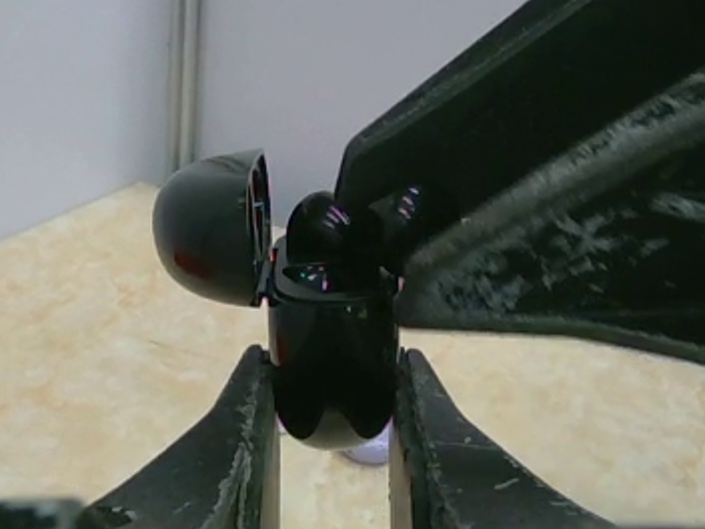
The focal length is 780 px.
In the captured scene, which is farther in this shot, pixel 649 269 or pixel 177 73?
pixel 177 73

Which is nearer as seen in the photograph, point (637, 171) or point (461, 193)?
point (637, 171)

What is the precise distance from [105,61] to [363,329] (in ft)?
2.651

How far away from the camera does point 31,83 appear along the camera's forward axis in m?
0.763

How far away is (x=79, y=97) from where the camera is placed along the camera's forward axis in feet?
2.720

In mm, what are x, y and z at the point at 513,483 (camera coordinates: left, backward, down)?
(-19, -94, 26)

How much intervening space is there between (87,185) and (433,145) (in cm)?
82.6

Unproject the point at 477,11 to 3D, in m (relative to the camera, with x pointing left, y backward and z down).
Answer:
(-0.126, -0.790, -0.255)

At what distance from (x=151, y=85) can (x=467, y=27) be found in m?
0.380

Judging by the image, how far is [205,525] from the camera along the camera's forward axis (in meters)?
0.076

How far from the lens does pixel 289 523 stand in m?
0.497

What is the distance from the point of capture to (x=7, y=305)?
0.678 m

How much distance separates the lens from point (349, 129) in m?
0.898

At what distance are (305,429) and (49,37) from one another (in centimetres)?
74.4

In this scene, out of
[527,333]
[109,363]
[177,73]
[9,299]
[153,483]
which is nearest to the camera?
[153,483]

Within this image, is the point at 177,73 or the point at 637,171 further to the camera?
the point at 177,73

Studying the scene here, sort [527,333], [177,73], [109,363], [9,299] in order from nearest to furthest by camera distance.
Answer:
[527,333]
[109,363]
[9,299]
[177,73]

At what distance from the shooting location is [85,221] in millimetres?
847

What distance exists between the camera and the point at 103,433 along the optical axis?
0.550m

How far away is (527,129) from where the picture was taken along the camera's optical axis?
0.120 metres

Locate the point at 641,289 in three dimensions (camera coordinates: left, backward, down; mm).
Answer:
(-40, -109, 3)

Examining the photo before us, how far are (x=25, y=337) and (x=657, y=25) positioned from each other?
621 millimetres

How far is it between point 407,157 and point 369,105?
2.540 ft
